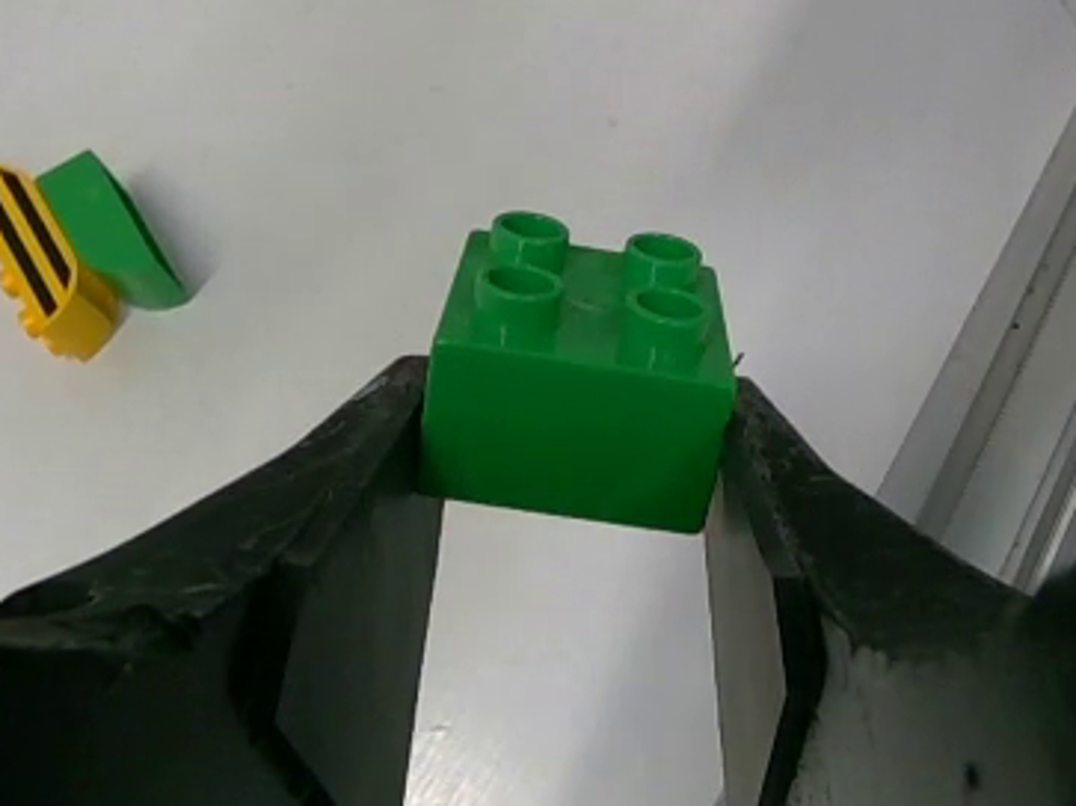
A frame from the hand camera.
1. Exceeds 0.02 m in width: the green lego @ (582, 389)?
yep
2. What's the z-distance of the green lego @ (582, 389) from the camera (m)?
0.119
